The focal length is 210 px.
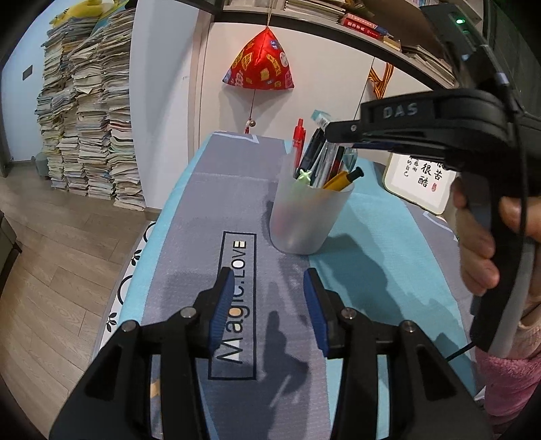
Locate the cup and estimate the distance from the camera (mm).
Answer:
(306, 217), 196 mm

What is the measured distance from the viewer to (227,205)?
27.5 cm

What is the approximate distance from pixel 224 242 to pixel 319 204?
0.377ft

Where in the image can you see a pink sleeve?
(504,379)

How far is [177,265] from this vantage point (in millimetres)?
195

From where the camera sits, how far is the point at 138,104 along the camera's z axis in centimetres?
50.7

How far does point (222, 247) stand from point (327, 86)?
0.60m

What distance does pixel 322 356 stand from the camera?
15.6cm

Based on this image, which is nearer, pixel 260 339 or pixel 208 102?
pixel 260 339

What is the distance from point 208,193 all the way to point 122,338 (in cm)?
24.7

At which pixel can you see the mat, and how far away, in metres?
(233, 210), 0.271 metres

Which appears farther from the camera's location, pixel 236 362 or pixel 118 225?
pixel 118 225

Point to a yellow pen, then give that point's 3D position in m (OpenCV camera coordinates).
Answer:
[342,178], at (0.062, -0.038, 0.174)

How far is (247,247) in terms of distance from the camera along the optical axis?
23.2cm

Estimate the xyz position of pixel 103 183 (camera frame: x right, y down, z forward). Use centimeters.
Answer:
(-90.1, -20.0, 82.4)

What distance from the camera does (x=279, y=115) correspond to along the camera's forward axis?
624 mm

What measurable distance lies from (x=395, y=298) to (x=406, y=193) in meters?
0.28

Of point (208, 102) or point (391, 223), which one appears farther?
point (208, 102)

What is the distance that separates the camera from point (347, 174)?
17.2 centimetres

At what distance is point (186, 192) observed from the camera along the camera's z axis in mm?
276

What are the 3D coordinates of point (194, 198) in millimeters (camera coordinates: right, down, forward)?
(-106, -31, 271)

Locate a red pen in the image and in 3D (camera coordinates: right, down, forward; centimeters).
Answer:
(298,142), at (2.8, -8.1, 20.3)
